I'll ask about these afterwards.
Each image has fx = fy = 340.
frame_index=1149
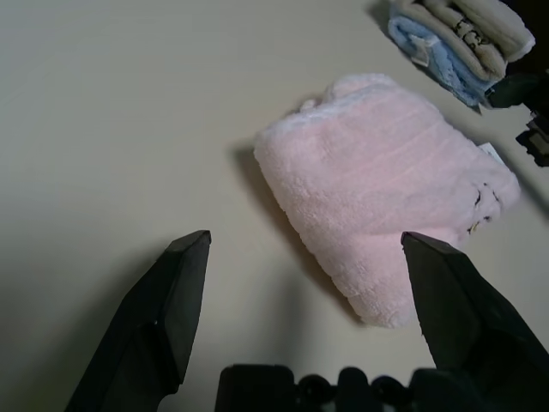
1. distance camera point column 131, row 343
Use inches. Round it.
3
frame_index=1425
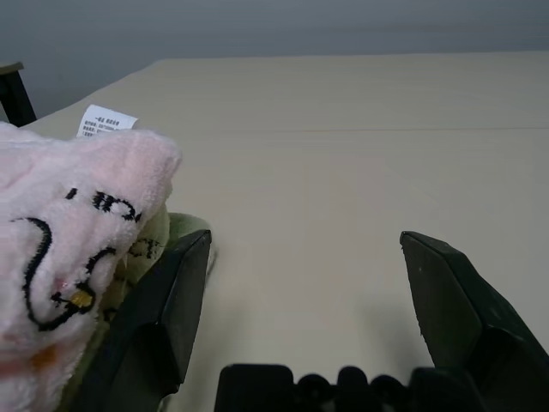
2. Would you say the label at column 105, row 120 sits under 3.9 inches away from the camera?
No
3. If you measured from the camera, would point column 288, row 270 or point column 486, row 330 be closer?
point column 486, row 330
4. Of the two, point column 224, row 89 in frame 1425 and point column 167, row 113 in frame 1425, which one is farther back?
point column 224, row 89 in frame 1425
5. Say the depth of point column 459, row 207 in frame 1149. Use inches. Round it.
7
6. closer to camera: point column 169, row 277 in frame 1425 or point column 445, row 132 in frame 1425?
point column 169, row 277 in frame 1425
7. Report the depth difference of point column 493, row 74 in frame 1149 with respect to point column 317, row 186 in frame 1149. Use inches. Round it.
10
